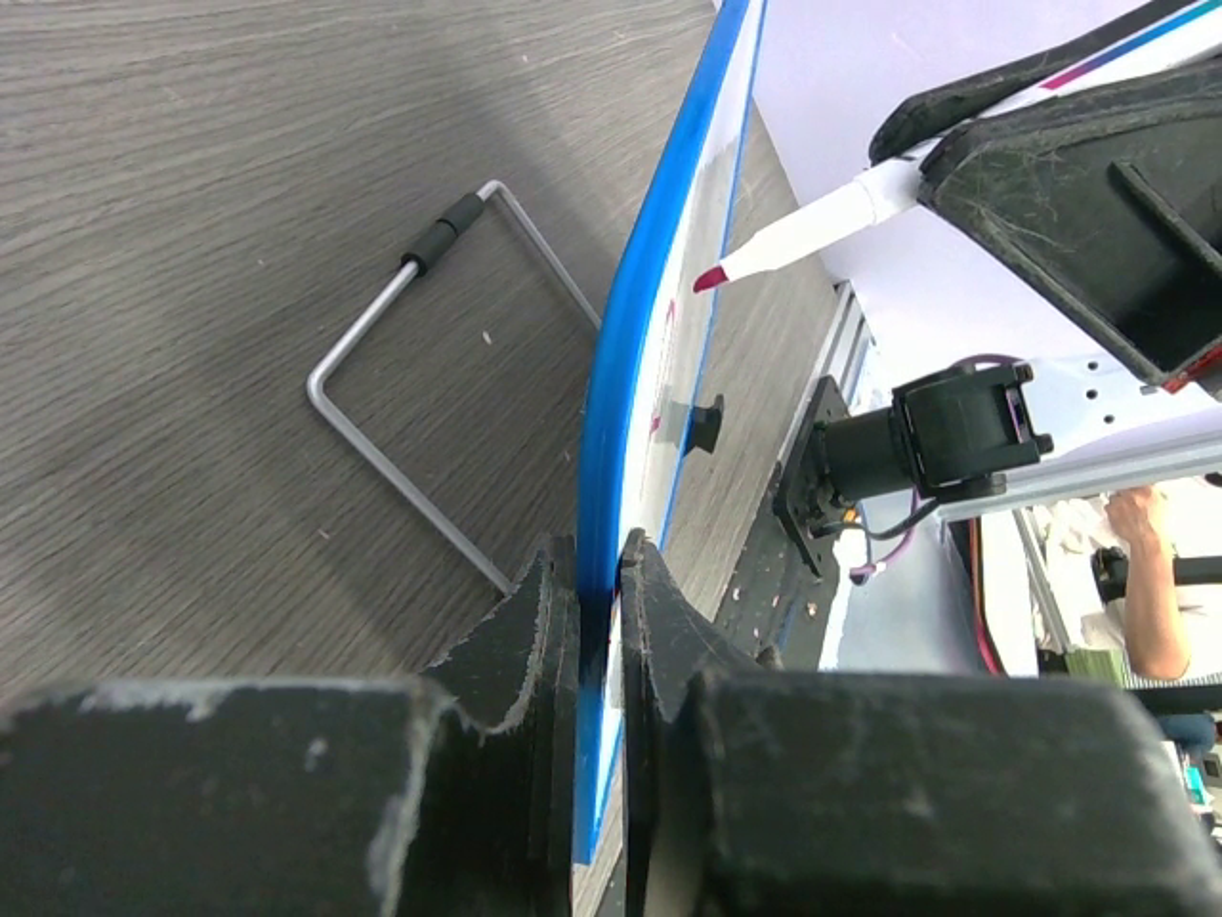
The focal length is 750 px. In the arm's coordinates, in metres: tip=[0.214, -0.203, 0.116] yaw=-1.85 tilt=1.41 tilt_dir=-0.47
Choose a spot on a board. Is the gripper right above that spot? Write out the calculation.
Board: pixel (634, 419)
Going straight down, the gripper lands at: (304, 630)
Gap right in the picture ≈ -0.035 m (measured parallel to the ground, though from here the point appears right of the landing spot)
Gap up in the picture ≈ 0.003 m
Picture right, in the arm's axes = (cos(yaw), sin(yaw)) = (cos(-1.85), sin(-1.85)) = (-0.276, -0.961)
Picture up, in the arm's axes = (-sin(yaw), cos(yaw)) = (0.961, -0.276)
Move = gap right × picture right + gap up × picture up = -0.035 × (-0.276, -0.961) + 0.003 × (0.961, -0.276) = (0.013, 0.033) m
Target = tip + move = (0.214, -0.203) + (0.013, 0.033) = (0.227, -0.170) m
Distance to move = √(0.013² + 0.033²) = 0.035 m
Lined up (within 0.02 m)? 0.035 ≥ 0.02, so no
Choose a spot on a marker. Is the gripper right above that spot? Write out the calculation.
Marker: pixel (1186, 37)
Going straight down, the gripper lands at: (304, 630)
Gap right in the picture ≈ 0.031 m
Gap up in the picture ≈ 0.086 m
Picture right, in the arm's axes = (cos(yaw), sin(yaw)) = (cos(-1.85), sin(-1.85)) = (-0.276, -0.961)
Picture up, in the arm's axes = (-sin(yaw), cos(yaw)) = (0.961, -0.276)
Move = gap right × picture right + gap up × picture up = 0.031 × (-0.276, -0.961) + 0.086 × (0.961, -0.276) = (0.074, -0.054) m
Target = tip + move = (0.214, -0.203) + (0.074, -0.054) = (0.288, -0.257) m
Distance to move = √(0.074² + (-0.054)²) = 0.092 m
Lined up (within 0.02 m)? 0.092 ≥ 0.02, so no
